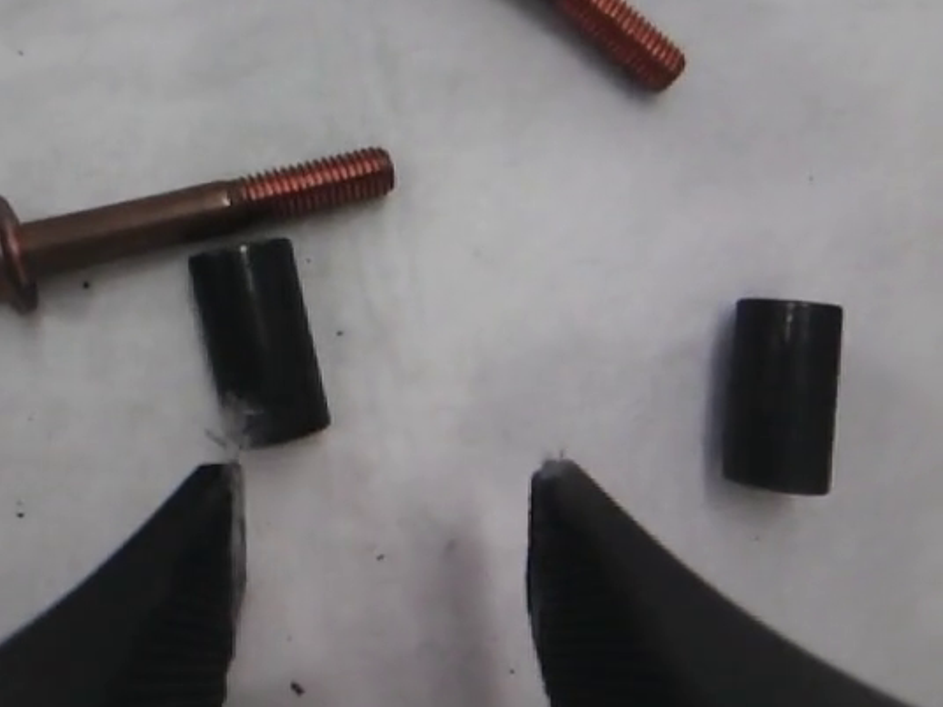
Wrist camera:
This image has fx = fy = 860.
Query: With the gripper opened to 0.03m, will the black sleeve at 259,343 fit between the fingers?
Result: Yes
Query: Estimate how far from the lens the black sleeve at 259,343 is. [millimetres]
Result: Looking through the camera, the black sleeve at 259,343 is about 145mm away.
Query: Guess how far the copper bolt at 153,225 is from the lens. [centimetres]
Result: The camera sees the copper bolt at 153,225 at a depth of 14.9cm.
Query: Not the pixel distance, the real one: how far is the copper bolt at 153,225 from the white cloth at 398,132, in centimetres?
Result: Between the copper bolt at 153,225 and the white cloth at 398,132, the distance is 4.9cm.
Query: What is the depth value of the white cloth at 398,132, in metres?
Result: The white cloth at 398,132 appears at a camera distance of 0.164m.
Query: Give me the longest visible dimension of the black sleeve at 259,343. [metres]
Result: In real life, the black sleeve at 259,343 is about 0.034m long.
